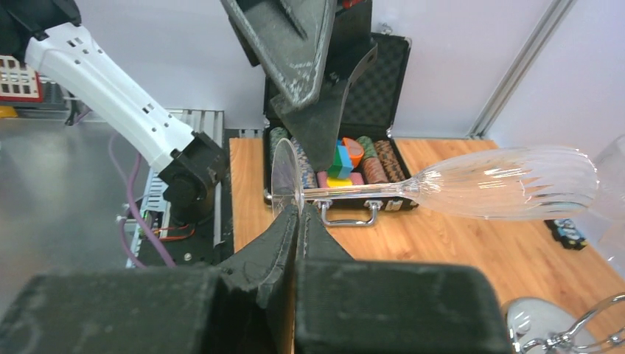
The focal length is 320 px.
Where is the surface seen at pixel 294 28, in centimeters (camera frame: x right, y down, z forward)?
(-0.7, -7.2, 15.5)

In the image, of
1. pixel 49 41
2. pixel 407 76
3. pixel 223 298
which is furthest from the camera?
pixel 407 76

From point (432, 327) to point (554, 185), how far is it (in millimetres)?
189

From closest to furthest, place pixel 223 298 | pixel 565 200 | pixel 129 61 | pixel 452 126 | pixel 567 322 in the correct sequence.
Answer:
pixel 223 298
pixel 565 200
pixel 567 322
pixel 129 61
pixel 452 126

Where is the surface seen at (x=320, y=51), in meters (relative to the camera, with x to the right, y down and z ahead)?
(0.005, -0.059, 0.151)

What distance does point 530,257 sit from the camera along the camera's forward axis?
587 millimetres

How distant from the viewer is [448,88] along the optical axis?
81.1 centimetres

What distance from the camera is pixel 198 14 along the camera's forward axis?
0.592 m

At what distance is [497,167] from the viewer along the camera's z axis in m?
0.178

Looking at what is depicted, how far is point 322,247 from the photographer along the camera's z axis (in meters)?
0.093

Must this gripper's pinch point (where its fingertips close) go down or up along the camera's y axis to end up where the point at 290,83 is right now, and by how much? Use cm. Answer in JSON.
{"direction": "up", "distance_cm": 6.1}

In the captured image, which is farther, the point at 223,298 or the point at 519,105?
the point at 519,105

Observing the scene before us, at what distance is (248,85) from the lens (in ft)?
2.349

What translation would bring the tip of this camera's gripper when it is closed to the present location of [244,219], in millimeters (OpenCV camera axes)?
(-105, 58, 393)

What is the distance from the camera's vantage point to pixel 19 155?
557mm

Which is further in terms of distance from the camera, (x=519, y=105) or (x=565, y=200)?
(x=519, y=105)

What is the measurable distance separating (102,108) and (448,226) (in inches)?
23.58

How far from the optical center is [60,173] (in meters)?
0.543

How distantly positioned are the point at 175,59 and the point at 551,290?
2.708 ft

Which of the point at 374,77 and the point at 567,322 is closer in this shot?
the point at 567,322

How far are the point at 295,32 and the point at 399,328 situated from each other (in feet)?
0.498

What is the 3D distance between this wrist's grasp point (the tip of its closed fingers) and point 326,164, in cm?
8.9

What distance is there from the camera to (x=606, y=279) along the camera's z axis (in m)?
0.579

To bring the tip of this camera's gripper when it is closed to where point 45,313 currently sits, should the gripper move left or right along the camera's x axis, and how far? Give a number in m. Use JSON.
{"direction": "left", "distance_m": 0.021}

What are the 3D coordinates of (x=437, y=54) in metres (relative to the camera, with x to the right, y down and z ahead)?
(0.300, -0.283, 0.735)

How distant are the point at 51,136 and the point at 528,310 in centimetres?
89.2

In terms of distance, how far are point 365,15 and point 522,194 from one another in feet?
0.542
